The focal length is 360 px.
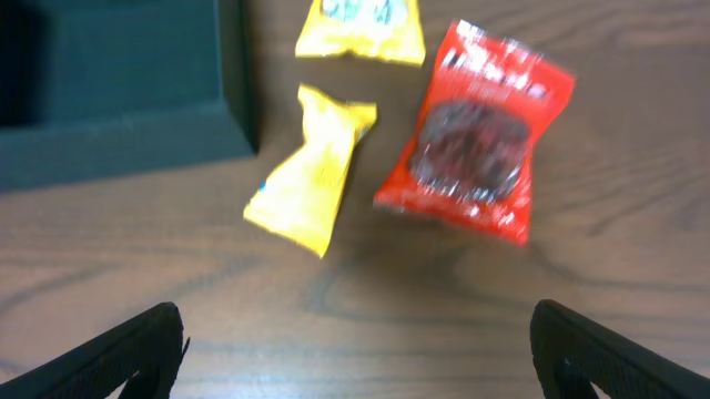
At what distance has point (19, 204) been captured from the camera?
279mm

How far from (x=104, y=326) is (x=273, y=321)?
0.393 feet

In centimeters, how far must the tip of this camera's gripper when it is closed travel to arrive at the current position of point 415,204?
17.9

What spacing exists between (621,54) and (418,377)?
34.2cm

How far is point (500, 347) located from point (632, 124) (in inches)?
8.94

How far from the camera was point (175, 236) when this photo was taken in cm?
27.4

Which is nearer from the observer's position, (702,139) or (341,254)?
(341,254)

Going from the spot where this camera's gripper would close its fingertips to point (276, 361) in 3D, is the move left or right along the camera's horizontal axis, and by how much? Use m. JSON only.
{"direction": "left", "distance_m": 0.052}

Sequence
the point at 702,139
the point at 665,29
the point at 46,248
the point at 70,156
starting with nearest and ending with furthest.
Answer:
the point at 70,156, the point at 46,248, the point at 702,139, the point at 665,29

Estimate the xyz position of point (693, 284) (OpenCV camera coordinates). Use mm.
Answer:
(258, 65, 270)

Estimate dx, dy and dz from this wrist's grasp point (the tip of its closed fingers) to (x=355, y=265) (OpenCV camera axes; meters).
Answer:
(0.003, 0.016, 0.175)

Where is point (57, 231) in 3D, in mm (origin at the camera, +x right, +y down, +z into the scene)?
(-226, 25, 273)

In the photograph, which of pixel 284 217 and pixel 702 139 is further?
pixel 702 139

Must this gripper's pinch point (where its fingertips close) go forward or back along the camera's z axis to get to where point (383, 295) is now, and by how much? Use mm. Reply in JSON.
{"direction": "forward", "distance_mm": 169}

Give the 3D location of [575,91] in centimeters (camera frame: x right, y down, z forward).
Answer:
(20.0, -9.6, 32.0)

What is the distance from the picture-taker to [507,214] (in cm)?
25.2

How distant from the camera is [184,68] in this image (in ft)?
1.045

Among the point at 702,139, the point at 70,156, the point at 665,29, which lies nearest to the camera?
the point at 70,156

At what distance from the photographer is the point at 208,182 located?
0.943ft

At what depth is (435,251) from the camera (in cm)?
27.4

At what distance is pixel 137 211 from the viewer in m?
0.279

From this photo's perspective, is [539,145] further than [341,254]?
Yes

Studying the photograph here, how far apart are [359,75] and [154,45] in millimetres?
190

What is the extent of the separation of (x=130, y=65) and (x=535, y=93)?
34.7cm

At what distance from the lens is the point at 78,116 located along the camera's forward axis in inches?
11.89

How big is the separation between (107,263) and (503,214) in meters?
0.292

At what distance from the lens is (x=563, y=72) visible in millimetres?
326
